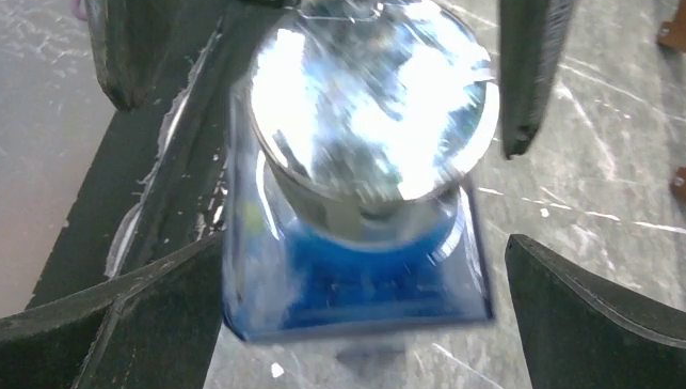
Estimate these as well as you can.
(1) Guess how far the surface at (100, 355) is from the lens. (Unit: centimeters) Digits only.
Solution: 8.6
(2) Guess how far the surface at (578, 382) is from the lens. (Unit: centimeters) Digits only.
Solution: 9.0
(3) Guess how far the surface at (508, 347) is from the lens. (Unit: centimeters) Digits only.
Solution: 33.9
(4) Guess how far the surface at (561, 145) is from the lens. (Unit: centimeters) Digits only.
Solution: 39.1
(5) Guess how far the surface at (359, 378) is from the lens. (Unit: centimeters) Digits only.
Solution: 33.8
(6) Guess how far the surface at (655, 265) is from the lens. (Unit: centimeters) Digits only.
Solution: 35.2
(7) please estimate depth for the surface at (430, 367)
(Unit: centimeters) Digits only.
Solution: 33.7
